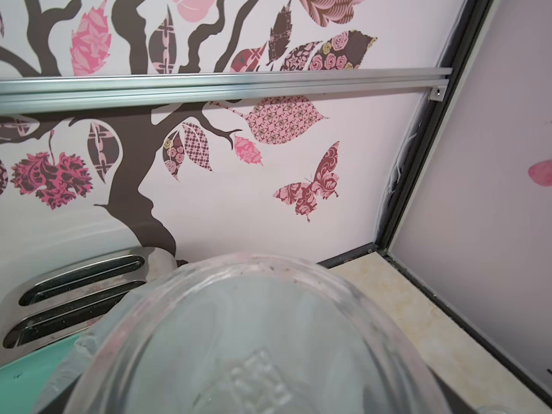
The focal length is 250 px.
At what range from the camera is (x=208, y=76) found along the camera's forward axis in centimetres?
31.0

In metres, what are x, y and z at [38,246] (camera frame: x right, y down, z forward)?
(-0.352, 0.055, 0.342)

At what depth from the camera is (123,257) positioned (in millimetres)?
375

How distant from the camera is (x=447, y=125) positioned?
613mm

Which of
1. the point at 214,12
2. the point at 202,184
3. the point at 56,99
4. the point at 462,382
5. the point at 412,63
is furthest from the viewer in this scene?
the point at 412,63

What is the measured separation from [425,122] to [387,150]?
0.310 feet

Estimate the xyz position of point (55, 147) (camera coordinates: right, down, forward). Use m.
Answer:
(-0.284, -0.072, 0.298)

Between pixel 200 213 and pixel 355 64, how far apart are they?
0.382m

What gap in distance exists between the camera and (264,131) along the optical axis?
0.449m

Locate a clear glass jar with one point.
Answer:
[259,356]

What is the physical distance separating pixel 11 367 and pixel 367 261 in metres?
0.692

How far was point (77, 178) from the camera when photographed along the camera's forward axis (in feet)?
1.078

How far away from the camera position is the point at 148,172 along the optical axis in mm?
378

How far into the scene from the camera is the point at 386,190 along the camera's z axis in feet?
2.423

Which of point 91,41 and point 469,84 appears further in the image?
point 469,84

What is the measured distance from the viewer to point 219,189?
1.516 ft

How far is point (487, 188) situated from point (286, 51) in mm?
498

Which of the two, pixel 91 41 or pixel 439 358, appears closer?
pixel 91 41
